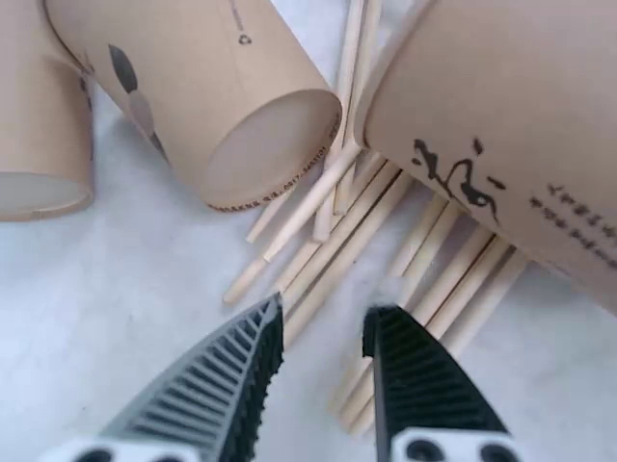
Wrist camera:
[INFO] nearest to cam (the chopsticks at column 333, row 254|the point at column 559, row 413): The point at column 559, row 413.
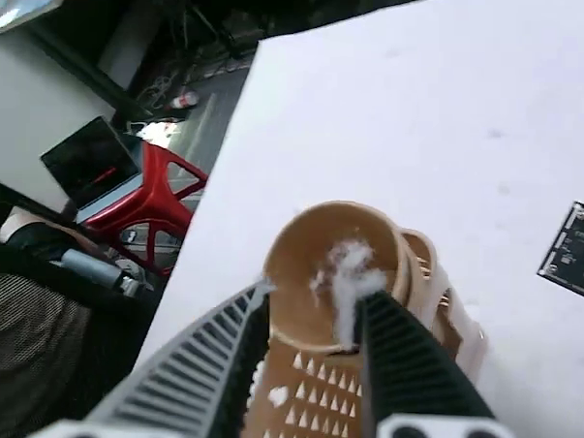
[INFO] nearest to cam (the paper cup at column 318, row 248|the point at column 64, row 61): The paper cup at column 318, row 248.
